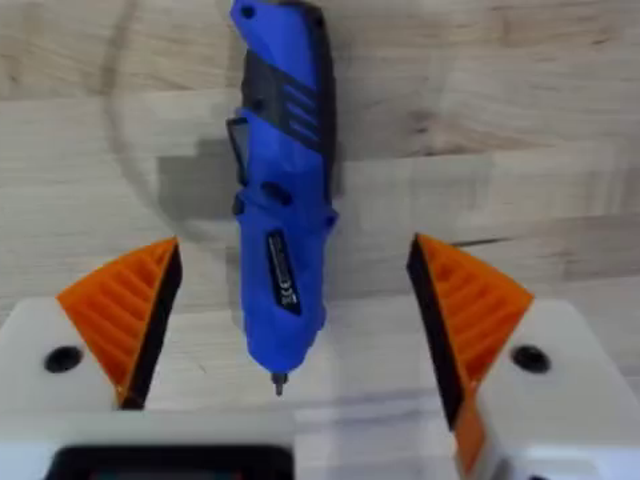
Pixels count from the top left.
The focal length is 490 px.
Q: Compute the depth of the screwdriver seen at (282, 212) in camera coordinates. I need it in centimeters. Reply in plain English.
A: The distance between the lens and the screwdriver seen at (282, 212) is 24.4 cm.
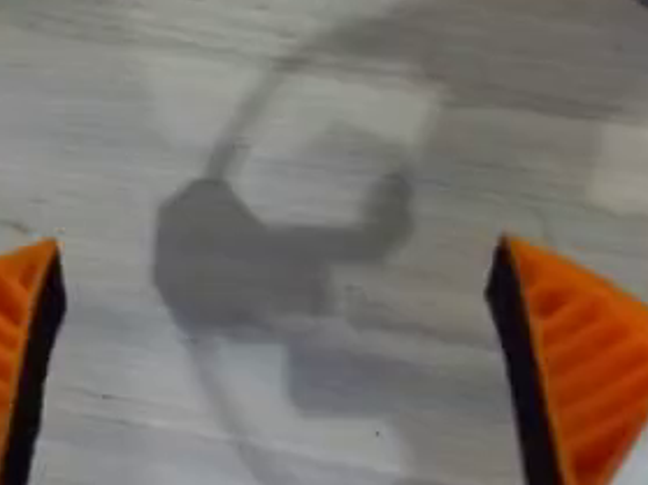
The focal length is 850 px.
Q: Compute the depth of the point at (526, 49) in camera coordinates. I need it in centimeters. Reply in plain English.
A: The distance between the lens and the point at (526, 49) is 30.5 cm.
